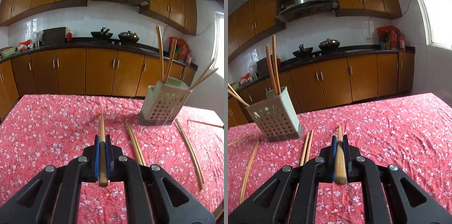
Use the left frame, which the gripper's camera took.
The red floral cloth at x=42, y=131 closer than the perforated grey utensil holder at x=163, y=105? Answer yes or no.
Yes.
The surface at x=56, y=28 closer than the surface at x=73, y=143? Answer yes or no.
No.
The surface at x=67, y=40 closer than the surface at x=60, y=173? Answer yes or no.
No.
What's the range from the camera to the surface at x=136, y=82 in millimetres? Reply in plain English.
Roughly 1458 millimeters.
